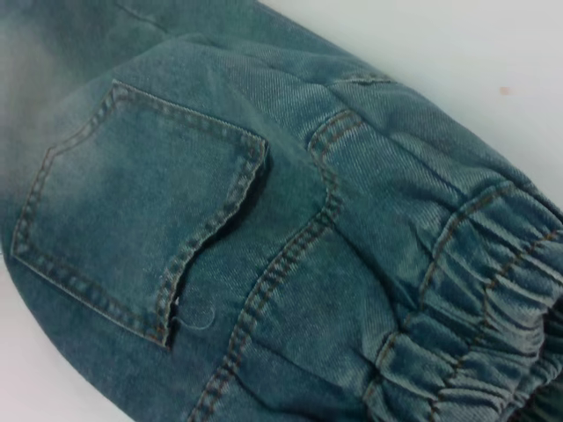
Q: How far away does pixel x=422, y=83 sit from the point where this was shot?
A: It's roughly 26.1 cm from the lens.
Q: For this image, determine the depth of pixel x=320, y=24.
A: I'd estimate 29.9 cm.
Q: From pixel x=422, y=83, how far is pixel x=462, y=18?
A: approx 3.9 cm
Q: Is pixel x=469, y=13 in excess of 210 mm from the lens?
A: yes
